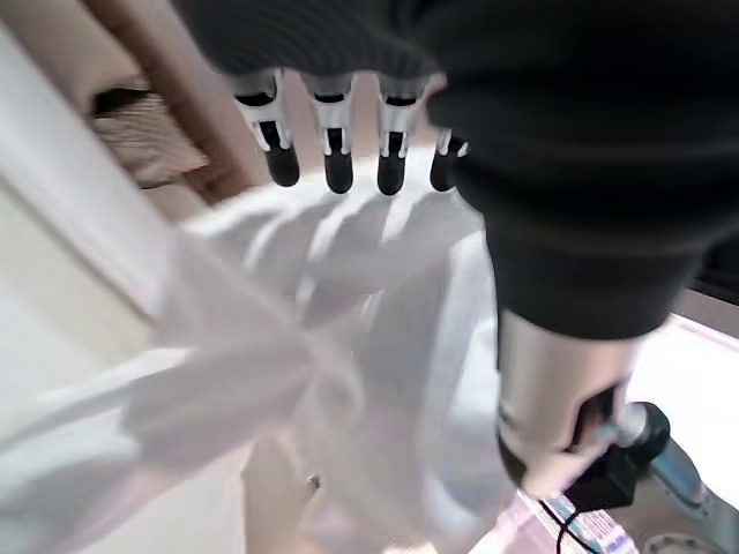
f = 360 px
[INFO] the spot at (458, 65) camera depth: 62 mm
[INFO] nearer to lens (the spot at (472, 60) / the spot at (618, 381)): The spot at (472, 60)
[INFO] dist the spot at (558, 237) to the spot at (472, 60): 35 mm
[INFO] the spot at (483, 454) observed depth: 204 mm
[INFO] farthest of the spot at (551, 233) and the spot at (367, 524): The spot at (367, 524)
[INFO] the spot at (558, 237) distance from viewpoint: 70 mm
